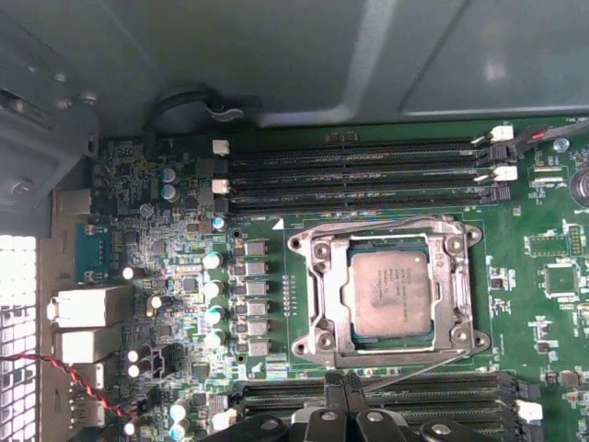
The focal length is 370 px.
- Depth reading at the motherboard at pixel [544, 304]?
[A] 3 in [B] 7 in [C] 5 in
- B
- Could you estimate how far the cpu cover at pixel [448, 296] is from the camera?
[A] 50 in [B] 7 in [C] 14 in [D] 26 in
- B
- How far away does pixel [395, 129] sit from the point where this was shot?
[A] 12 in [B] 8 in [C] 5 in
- B
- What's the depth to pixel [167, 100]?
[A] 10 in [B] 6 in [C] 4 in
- B
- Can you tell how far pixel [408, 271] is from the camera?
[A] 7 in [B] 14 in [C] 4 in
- A
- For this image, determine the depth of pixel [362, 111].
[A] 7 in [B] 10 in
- A
